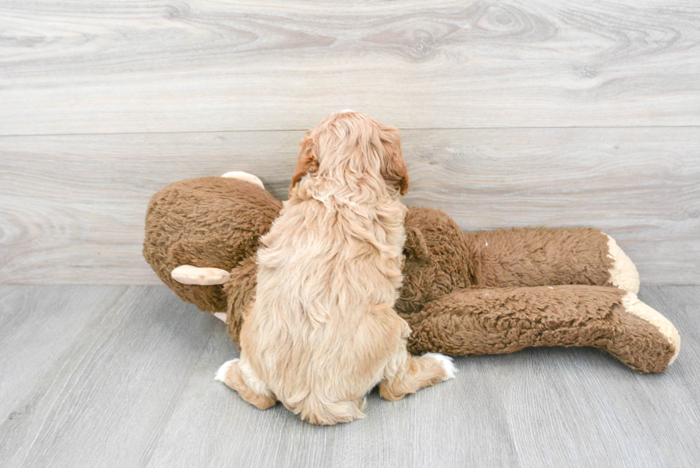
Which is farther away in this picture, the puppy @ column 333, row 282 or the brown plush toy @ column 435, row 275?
The farther one is the brown plush toy.

